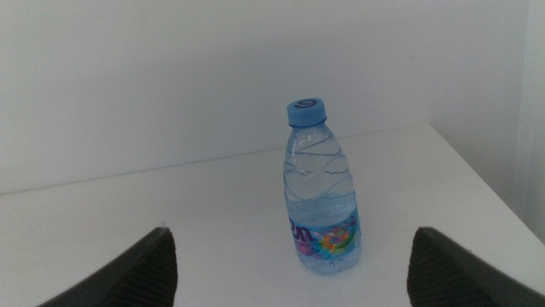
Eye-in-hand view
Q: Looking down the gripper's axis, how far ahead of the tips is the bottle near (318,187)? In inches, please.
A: About 8.0 inches, forward only.
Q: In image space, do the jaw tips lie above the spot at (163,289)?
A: Yes.
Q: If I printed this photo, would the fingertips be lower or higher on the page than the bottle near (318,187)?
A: The fingertips are lower in the photo.
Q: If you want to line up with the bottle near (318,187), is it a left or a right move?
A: Going by the photo, right.
